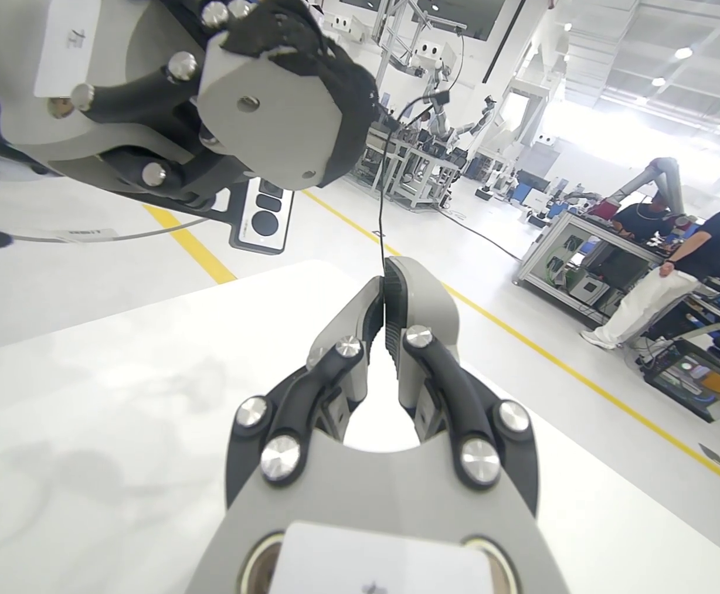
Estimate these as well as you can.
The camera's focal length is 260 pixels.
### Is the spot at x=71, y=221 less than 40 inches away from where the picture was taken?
no

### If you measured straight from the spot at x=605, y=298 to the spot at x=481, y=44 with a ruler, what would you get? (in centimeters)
562.7 centimeters

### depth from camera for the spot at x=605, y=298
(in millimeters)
2482 millimeters

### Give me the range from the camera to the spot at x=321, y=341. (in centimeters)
9.2 centimeters

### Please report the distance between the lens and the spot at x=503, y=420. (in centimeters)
6.6 centimeters

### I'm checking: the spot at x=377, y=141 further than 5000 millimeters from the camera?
no

